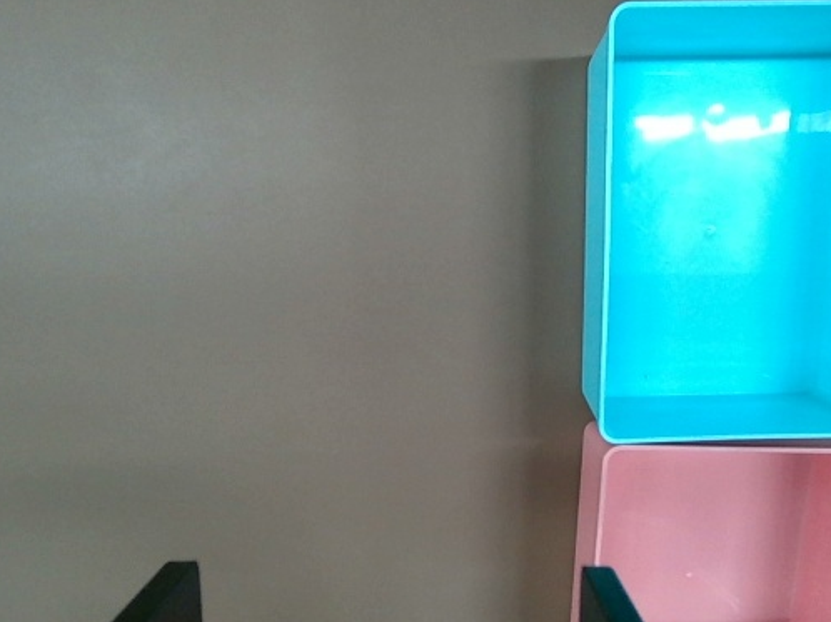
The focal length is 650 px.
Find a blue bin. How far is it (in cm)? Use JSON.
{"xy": [763, 129], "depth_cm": 55.2}
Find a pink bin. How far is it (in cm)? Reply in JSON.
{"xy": [748, 551], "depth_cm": 61.9}
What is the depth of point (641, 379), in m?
0.590
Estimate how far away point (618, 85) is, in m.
0.544
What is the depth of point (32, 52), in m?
0.535
